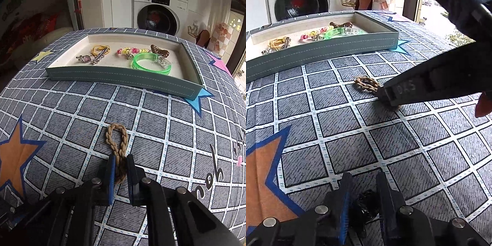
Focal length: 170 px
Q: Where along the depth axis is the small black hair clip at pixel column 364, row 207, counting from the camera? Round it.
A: 11 centimeters
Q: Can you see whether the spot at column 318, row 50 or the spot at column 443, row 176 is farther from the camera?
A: The spot at column 318, row 50
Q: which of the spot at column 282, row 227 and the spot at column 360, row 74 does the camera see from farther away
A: The spot at column 360, row 74
